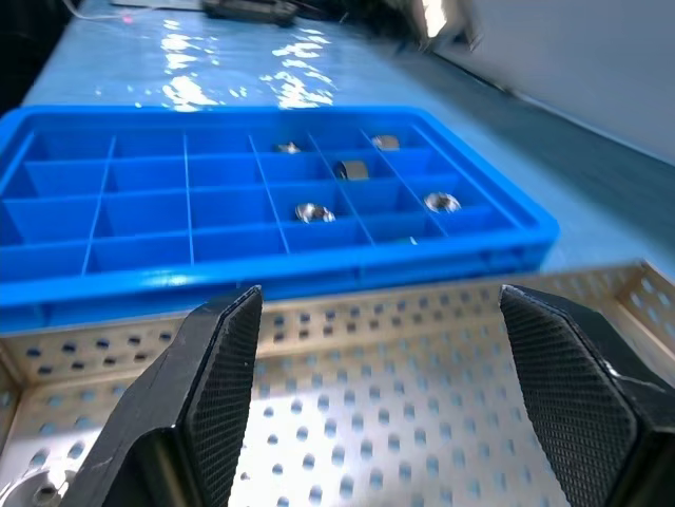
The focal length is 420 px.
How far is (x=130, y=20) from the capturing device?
82.5 cm

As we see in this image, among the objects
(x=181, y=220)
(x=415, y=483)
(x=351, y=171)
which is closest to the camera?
(x=415, y=483)

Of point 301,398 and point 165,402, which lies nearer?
point 165,402

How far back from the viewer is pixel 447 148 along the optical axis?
14.61 inches

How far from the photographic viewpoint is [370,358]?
0.241m

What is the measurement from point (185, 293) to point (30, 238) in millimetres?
146

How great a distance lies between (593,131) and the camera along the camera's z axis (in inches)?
23.60

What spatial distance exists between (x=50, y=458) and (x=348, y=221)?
0.204 meters

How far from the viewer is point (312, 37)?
858 mm

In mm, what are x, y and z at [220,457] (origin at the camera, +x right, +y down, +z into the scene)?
(-19, 35, 72)

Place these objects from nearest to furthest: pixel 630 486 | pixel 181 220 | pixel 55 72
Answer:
pixel 630 486
pixel 181 220
pixel 55 72

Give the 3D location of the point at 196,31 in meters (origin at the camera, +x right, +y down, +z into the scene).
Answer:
(-0.266, -0.442, 0.810)

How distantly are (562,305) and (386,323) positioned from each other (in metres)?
0.166

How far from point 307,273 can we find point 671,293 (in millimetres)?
246

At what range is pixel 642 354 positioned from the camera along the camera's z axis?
0.270 m

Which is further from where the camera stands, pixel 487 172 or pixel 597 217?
pixel 597 217

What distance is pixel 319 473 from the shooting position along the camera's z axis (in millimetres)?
191

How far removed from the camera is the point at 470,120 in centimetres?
58.4

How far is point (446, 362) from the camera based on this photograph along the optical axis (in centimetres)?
24.6

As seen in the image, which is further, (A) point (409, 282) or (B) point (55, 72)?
(B) point (55, 72)

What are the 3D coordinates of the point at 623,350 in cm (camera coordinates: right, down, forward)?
(4.9, 1.6, 6.9)

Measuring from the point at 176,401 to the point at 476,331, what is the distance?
0.778 feet
